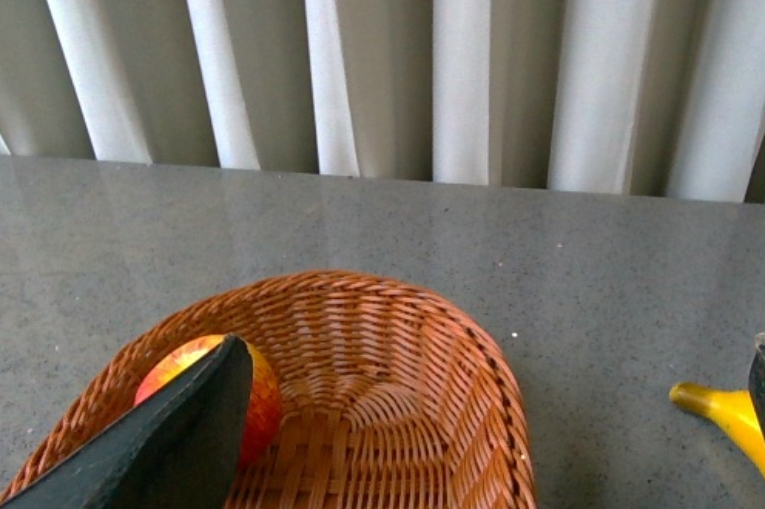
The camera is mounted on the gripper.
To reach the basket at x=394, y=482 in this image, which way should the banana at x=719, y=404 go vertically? Down
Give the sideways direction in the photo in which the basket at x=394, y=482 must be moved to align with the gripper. Right
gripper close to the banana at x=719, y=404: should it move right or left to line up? Right
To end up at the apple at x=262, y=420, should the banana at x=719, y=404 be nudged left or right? Left
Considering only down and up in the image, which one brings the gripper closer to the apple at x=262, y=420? Down
